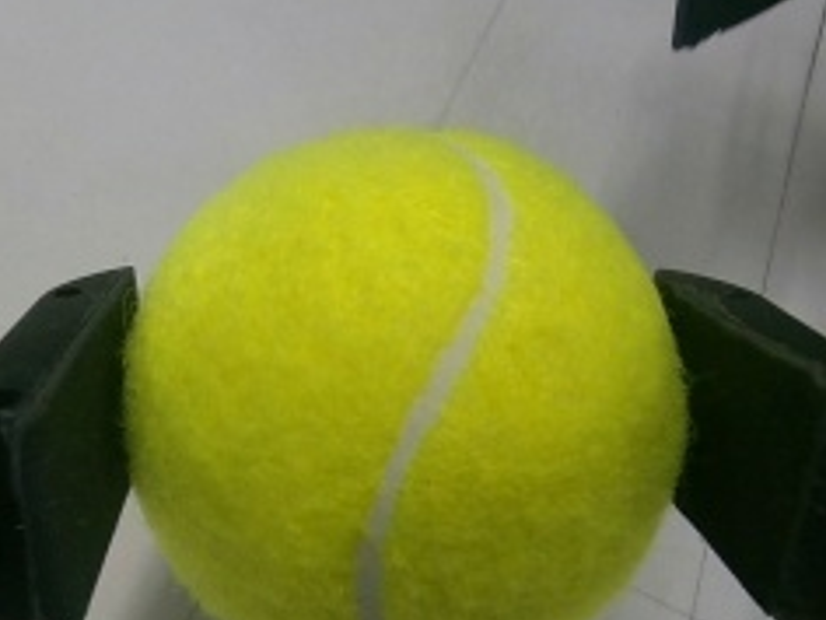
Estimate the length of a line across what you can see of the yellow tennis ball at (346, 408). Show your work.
True size ~ 6.8 cm
Edge pixels: (127, 408), (684, 408)
Size in pixels = 684 - 127 = 557 px
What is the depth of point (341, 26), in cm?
20.2
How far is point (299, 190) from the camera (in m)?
0.09
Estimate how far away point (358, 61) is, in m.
0.20
